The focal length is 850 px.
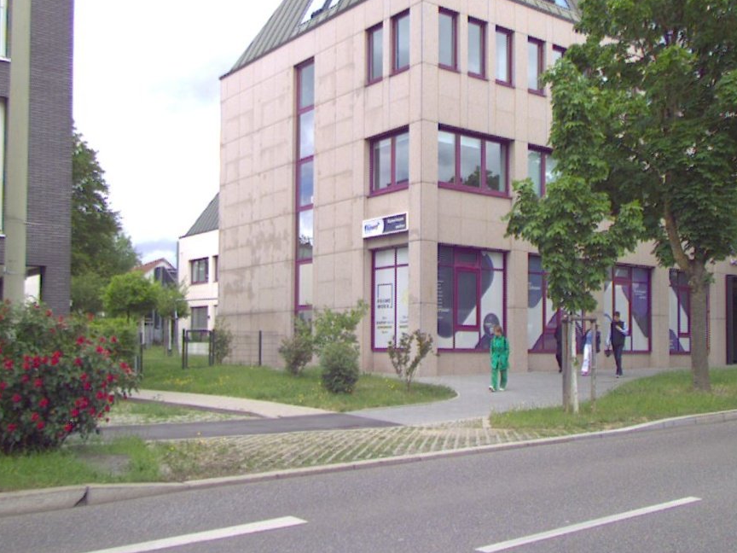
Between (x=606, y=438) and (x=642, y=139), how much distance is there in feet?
40.0

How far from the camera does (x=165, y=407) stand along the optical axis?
16959 mm

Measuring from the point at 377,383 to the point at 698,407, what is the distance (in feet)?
26.4

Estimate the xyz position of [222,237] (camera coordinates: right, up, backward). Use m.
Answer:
(-5.75, 1.47, -33.05)

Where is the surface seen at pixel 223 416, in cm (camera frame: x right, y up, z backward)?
(-269, -247, -1538)

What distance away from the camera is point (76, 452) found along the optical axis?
27.3 feet

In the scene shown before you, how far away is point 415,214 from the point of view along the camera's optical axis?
23.9 m

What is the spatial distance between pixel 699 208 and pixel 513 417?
6.95 m

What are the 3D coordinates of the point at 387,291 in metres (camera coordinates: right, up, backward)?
(0.56, -0.43, -25.38)

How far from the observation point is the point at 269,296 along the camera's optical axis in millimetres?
29940

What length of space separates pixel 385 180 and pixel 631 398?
14529 millimetres

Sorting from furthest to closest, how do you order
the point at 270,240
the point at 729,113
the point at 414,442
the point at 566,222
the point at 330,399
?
the point at 270,240
the point at 729,113
the point at 330,399
the point at 566,222
the point at 414,442

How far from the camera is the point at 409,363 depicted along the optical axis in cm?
1995

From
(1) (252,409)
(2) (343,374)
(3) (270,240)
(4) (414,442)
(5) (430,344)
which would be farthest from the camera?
(3) (270,240)

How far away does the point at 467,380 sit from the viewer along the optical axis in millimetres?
21633

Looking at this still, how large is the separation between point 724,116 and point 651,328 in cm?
1312

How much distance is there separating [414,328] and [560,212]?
9326mm

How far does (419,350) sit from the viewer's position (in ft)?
64.9

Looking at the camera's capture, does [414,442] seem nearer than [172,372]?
Yes

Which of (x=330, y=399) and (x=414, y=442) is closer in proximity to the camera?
(x=414, y=442)

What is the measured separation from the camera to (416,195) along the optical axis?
939 inches

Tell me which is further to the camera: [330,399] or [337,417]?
[330,399]

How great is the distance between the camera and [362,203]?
25869mm
